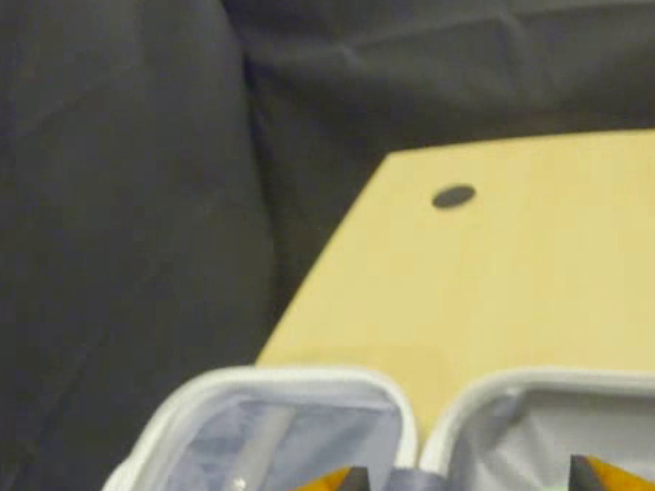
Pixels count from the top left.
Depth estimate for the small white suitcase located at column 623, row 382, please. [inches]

8.9 inches.

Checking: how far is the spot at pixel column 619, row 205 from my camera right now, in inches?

18.7 inches.

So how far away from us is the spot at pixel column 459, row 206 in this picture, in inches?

23.9 inches.

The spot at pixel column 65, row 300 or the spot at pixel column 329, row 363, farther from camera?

The spot at pixel column 65, row 300.

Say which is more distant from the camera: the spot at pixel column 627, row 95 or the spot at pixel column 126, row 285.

The spot at pixel column 126, row 285.

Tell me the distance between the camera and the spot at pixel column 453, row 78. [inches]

34.7 inches.

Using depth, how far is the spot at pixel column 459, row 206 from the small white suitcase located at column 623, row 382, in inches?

16.2 inches.

